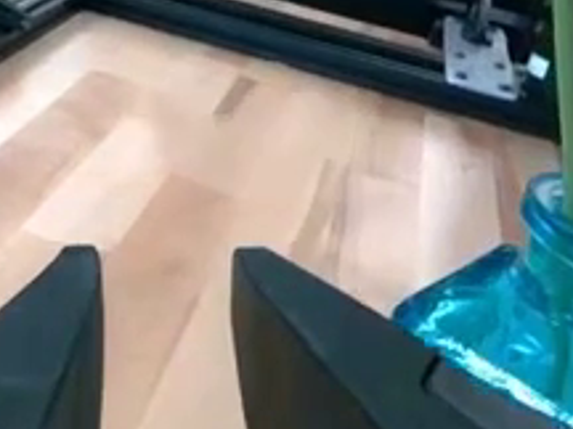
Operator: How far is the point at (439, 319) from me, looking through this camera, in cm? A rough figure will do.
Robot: Roughly 23 cm.
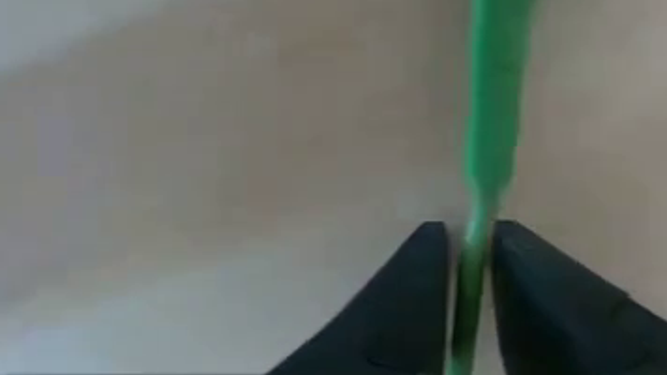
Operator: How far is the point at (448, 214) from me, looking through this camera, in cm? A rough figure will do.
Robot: Roughly 12 cm.
